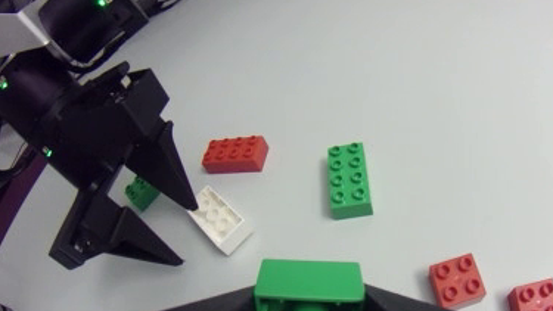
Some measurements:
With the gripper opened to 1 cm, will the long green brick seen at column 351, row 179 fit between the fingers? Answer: No.
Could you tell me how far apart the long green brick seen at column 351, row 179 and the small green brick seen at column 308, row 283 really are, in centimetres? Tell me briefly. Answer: Looks like 17.7 cm.
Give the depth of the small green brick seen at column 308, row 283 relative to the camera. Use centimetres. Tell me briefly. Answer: It's 9.7 cm away.
